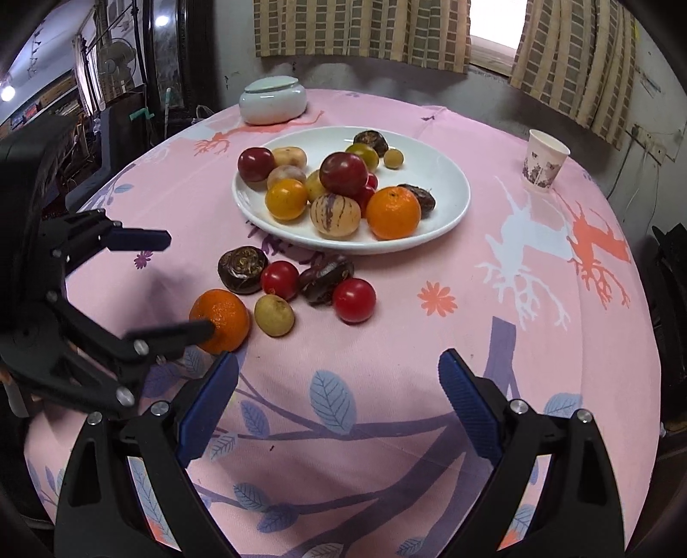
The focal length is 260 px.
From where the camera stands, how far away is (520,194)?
0.972 feet

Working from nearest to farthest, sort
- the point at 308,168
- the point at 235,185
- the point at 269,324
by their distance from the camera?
the point at 269,324
the point at 235,185
the point at 308,168

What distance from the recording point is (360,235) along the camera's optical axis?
0.760ft

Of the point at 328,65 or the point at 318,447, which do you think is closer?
the point at 318,447

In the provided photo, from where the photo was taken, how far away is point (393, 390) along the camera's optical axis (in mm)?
159

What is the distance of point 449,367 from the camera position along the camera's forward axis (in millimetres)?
102

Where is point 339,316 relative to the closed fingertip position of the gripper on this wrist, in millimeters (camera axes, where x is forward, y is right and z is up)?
(53, -2, 12)

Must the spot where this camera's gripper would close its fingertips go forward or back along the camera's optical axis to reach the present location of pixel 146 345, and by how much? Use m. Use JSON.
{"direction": "back", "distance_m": 0.034}

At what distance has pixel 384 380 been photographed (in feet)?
0.537

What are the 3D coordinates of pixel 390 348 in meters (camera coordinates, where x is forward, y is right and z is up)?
(0.178, 0.035, -0.048)

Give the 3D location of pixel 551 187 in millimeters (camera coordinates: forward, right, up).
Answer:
(316, 354, 156)

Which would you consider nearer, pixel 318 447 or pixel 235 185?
pixel 318 447

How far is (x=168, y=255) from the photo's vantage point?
23.2 centimetres

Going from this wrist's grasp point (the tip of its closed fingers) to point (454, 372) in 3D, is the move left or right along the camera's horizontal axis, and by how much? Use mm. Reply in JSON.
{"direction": "right", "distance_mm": 46}

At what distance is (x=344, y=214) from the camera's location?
0.200 m

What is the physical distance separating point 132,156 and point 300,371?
2.016 metres

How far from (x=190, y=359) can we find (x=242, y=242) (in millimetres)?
119

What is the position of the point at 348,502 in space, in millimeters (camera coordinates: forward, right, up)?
(114, 5, -130)

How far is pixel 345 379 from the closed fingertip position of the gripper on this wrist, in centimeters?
4.5

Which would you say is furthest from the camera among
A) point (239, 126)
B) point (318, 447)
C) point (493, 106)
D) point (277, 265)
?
point (493, 106)

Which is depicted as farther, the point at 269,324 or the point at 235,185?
the point at 235,185

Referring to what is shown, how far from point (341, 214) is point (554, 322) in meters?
0.213

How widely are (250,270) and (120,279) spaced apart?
0.168 meters

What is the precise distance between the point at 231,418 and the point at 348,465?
0.263 feet

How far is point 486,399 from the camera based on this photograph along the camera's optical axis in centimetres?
7.5

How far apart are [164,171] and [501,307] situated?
0.491m

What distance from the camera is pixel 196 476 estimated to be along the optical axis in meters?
0.116
